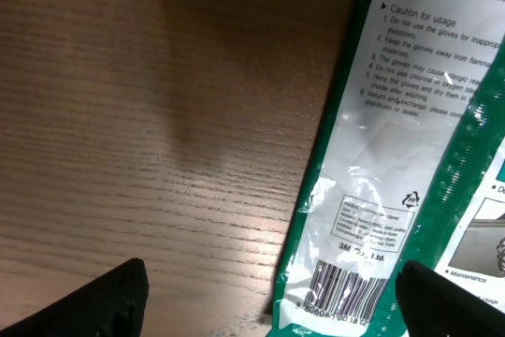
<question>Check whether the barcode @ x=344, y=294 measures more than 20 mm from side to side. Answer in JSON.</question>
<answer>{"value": true}</answer>
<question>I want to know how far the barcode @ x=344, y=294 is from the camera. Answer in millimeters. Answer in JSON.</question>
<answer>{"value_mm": 152}</answer>
